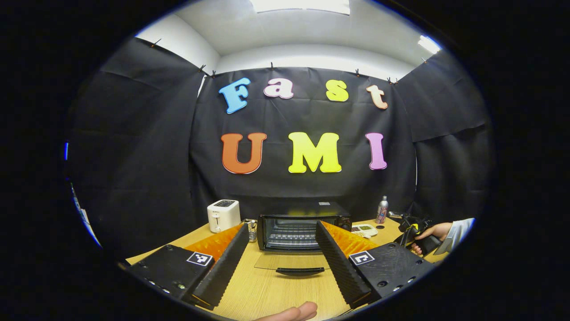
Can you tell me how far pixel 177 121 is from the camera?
70.8 cm

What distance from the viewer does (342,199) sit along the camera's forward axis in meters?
0.804

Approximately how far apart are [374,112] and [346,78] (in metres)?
0.401

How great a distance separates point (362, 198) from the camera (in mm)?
792

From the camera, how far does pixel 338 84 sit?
900 mm

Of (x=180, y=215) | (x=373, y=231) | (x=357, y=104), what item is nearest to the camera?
(x=373, y=231)

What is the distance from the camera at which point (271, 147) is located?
2.930ft

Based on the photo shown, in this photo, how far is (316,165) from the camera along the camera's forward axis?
0.859 m

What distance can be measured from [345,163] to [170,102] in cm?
123.2

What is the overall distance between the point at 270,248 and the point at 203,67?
60.34 inches

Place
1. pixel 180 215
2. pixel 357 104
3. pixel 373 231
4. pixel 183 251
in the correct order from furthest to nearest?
pixel 357 104 > pixel 180 215 > pixel 373 231 > pixel 183 251

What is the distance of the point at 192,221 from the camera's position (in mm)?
768

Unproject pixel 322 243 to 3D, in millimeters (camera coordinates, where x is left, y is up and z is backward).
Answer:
(-38, -88, -114)

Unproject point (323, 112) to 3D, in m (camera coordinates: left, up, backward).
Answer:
(-0.279, 0.401, -0.902)

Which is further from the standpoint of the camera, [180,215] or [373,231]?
[180,215]

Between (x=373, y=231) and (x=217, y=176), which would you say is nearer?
(x=373, y=231)

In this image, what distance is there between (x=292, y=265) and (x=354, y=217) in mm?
608

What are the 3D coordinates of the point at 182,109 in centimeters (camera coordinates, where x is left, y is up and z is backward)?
(69.1, 42.3, -73.3)

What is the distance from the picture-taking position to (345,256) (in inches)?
2.75

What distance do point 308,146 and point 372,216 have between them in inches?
27.49

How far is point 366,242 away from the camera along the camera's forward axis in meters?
0.085

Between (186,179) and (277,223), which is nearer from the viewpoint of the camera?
(277,223)

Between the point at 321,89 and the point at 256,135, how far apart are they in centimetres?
63.2
